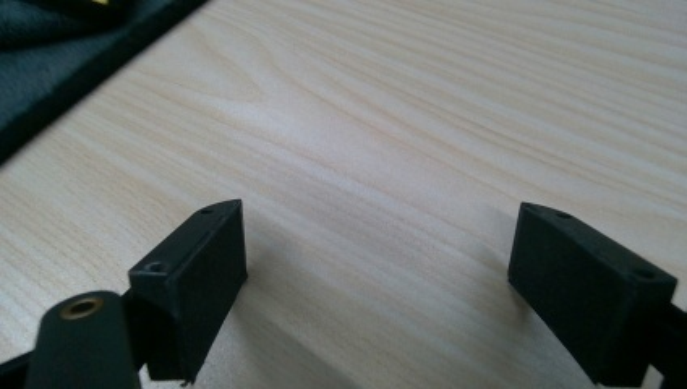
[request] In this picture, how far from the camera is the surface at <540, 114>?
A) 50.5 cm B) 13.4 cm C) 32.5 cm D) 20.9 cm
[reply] B)
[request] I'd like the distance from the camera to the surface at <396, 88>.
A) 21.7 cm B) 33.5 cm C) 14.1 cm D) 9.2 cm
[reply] C)
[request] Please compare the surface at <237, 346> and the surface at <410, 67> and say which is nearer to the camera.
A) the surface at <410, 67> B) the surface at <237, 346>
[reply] B)
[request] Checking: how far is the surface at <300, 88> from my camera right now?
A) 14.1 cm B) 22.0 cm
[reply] A)
